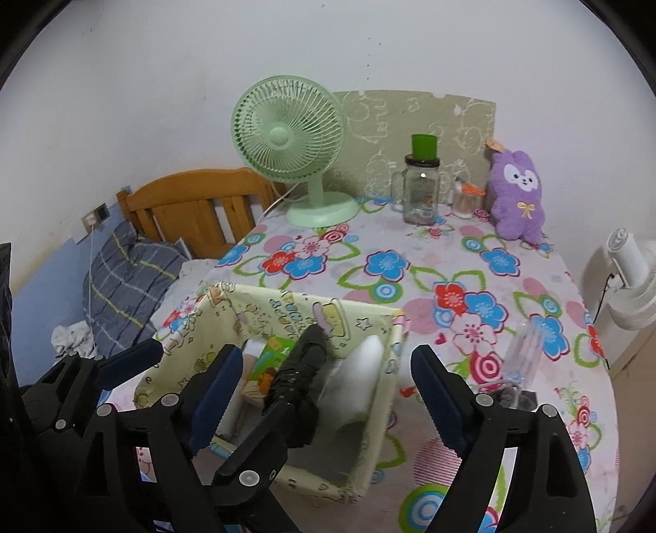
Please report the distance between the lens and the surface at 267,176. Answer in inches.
19 in
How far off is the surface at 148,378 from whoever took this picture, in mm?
170 mm
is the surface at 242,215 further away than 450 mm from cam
yes
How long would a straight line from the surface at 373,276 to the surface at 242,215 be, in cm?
56 cm
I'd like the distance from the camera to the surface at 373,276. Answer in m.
0.39 m
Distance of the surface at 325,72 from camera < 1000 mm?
yes
